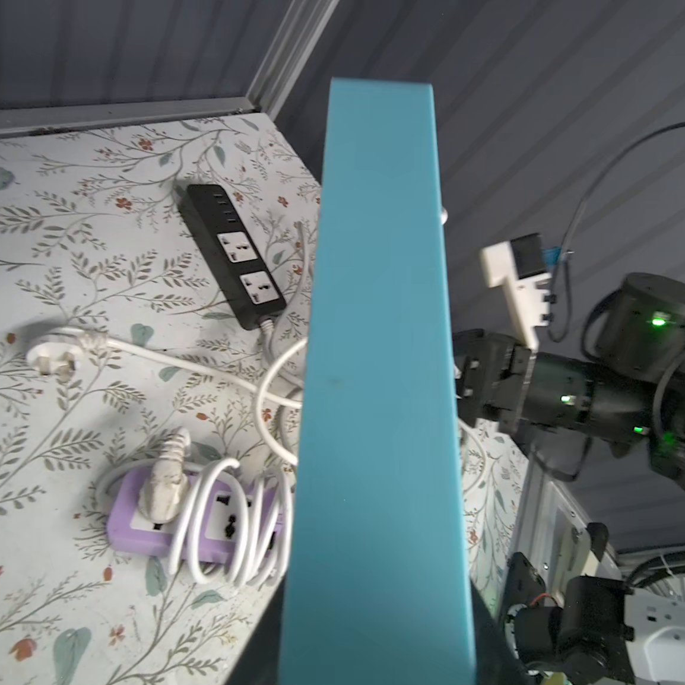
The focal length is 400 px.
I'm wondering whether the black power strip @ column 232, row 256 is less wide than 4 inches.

Yes

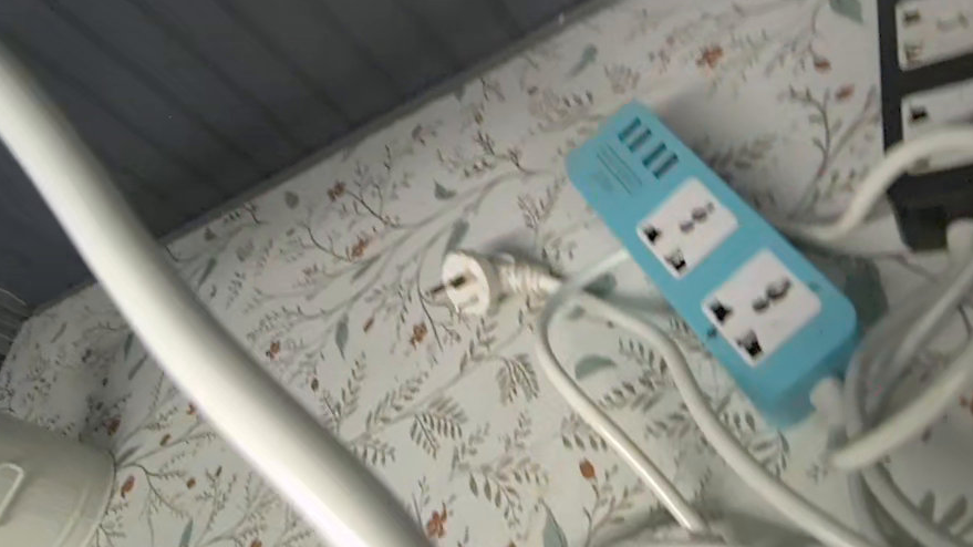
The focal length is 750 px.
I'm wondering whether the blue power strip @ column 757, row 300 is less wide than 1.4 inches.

No

